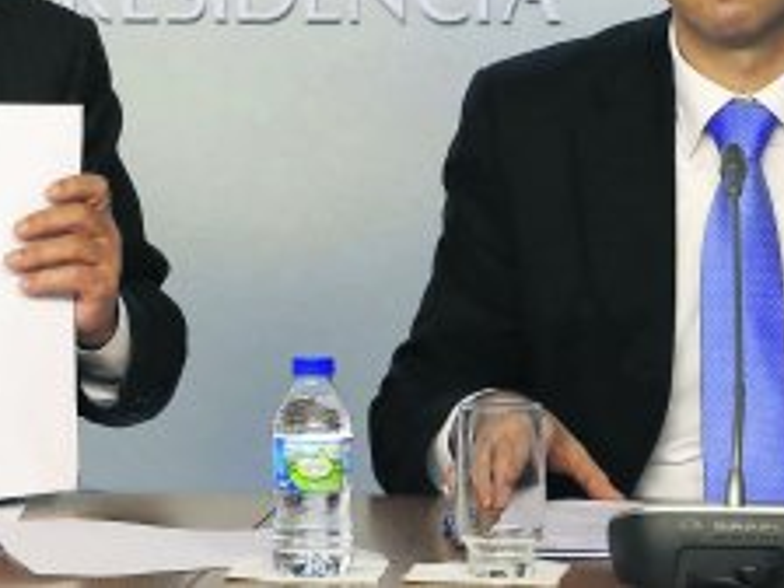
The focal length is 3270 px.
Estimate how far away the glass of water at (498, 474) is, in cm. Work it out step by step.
Opposite edges: (500, 391), (495, 578)
True span ≈ 18.2 cm
Apparent span = √((500 − 495)² + (578 − 391)²) = 187 px
Depth = focal length × true span ÷ apparent span = 3270 × 18.2 ÷ 187 = 318.3 cm
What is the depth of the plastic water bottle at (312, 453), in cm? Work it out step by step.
Opposite edges: (312, 354), (312, 579)
True span ≈ 21.9 cm
Apparent span = 579 − 354 = 225 px
Depth = focal length × true span ÷ apparent span = 3270 × 21.9 ÷ 225 = 318.3 cm
